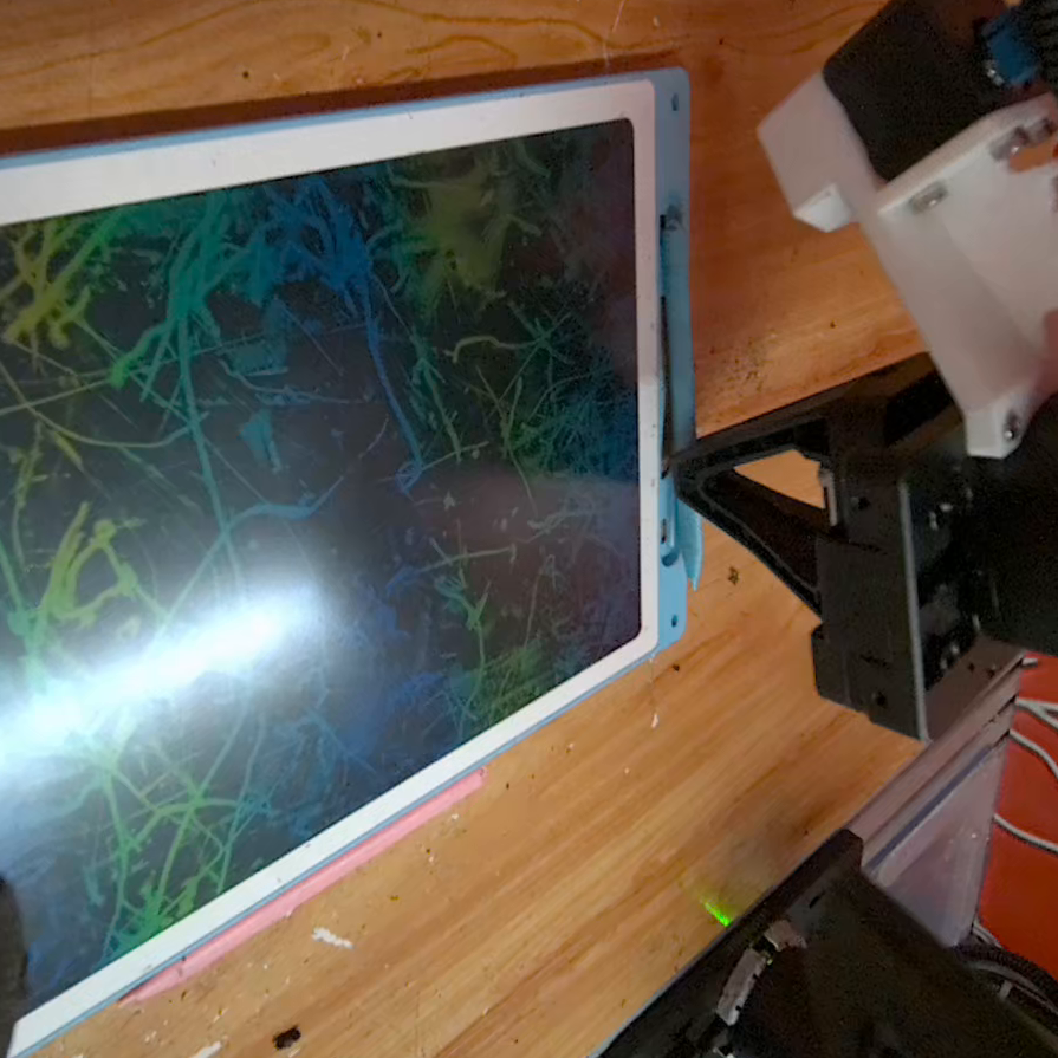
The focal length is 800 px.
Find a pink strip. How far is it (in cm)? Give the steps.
Pixel: (393, 835)
Edge pixels: (133, 1003), (484, 775)
Size in the image = sqrt((484 - 133)**2 + (1003 - 775)**2) = 419 px
Physical size ~ 11.8 cm
Distance from the camera = focal length * physical size / size in the image = 800 * 11.8 / 419 = 22.5 cm
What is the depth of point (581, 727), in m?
0.294
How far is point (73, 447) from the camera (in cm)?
16.7
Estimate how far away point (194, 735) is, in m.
0.200
